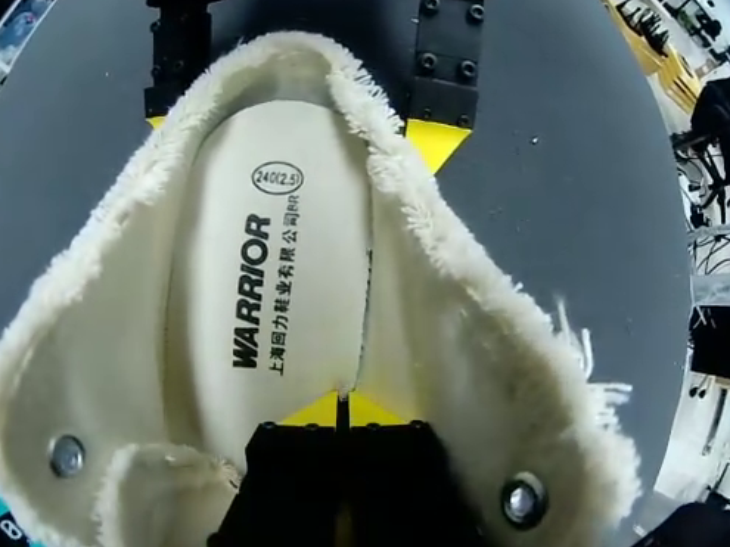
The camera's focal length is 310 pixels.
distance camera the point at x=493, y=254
Roughly 12.2 centimeters.
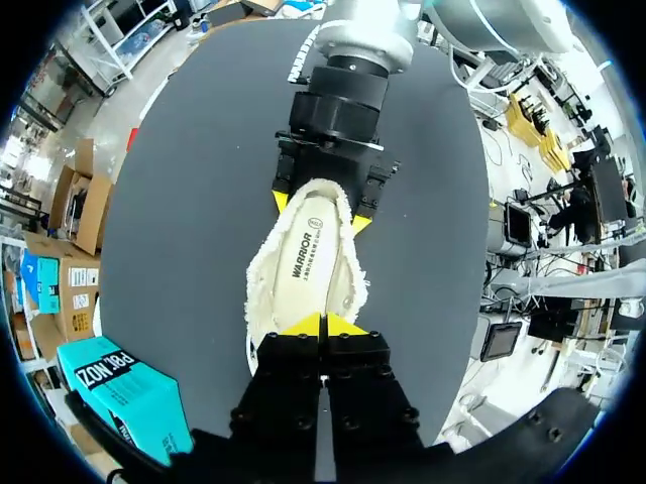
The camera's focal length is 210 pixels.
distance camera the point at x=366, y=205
Roughly 22.2 centimeters.
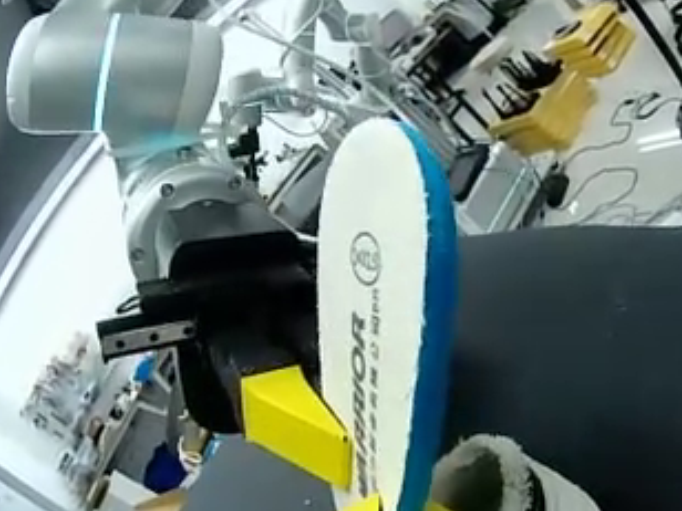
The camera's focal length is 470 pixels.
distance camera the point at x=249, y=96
Roughly 133.8 centimeters.
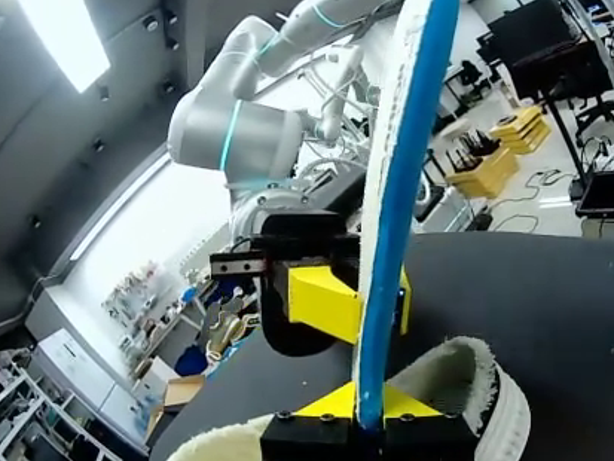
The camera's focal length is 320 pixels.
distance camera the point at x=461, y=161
Roughly 211.2 centimeters.
